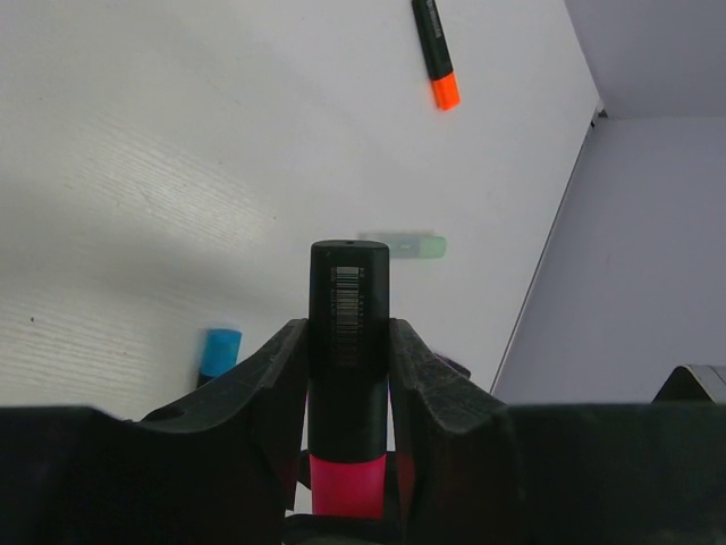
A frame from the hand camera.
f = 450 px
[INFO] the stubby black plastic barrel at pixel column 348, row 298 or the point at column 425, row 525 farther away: The stubby black plastic barrel at pixel column 348, row 298
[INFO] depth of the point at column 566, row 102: 25.4 inches
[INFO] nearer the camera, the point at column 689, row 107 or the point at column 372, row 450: The point at column 372, row 450
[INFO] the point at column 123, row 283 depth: 11.1 inches
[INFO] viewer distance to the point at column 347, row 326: 5.4 inches
